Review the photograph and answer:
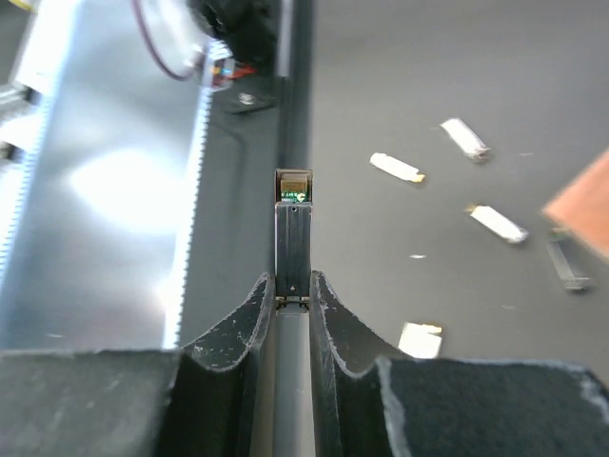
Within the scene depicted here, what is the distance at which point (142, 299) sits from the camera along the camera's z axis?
1.553 feet

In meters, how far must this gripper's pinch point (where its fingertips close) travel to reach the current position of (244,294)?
0.281

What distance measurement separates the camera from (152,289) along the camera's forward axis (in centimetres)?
47.1

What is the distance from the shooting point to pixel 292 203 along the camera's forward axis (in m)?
0.136

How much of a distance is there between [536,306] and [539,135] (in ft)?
0.537

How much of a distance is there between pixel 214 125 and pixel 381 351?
0.486 m

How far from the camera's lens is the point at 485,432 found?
0.031 m

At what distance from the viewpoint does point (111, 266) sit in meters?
0.509

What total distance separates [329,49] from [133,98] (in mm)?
334

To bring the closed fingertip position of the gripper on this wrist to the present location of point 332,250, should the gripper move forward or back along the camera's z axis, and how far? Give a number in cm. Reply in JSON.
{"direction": "forward", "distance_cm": 25.1}

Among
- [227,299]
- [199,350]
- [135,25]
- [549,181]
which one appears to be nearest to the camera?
[199,350]

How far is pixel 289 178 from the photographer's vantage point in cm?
13.7

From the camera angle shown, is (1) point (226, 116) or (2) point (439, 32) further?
(1) point (226, 116)

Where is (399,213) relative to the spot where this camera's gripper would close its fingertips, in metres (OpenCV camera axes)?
(0.102, -0.039, 0.236)

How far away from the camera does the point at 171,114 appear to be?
557 millimetres

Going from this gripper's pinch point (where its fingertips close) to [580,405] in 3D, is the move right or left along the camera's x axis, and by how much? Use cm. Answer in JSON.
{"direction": "right", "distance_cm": 2.8}

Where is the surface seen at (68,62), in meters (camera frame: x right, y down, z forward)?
(-0.455, -0.327, 0.711)

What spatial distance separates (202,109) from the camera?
1.748 feet

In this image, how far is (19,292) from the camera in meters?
0.562

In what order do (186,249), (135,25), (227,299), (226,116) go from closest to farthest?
1. (227,299)
2. (186,249)
3. (226,116)
4. (135,25)

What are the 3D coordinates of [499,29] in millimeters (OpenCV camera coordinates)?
(214, -222, 404)

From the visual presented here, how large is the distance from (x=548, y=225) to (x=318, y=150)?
24.9 centimetres

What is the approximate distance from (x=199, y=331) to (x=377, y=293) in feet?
0.675

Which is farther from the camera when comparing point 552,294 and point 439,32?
point 439,32

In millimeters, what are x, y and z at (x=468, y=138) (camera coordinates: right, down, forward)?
(166, -94, 374)

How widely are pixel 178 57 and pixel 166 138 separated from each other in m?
0.149

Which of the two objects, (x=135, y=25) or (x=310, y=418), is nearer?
(x=310, y=418)
